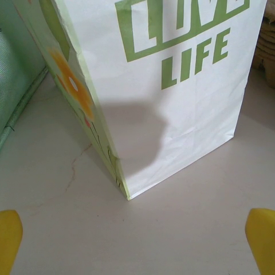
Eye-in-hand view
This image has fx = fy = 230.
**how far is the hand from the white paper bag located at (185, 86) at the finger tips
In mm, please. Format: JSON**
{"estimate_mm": 74}

